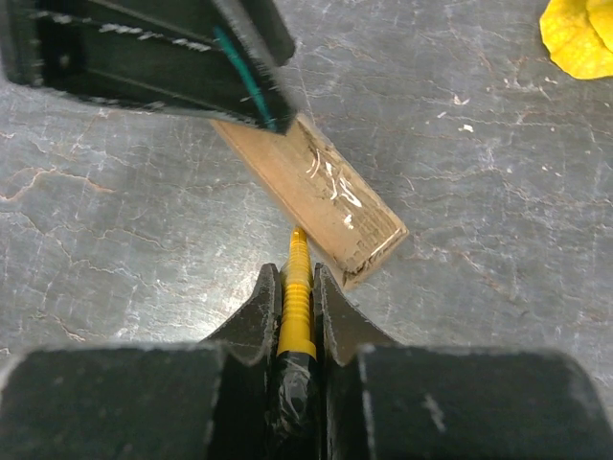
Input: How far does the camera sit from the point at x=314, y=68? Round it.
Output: 13 inches.
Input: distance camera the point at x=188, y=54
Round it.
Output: 5 inches.
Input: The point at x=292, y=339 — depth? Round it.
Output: 4 inches.
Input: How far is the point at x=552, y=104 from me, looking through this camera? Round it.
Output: 11 inches.
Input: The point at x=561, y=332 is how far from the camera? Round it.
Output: 10 inches.
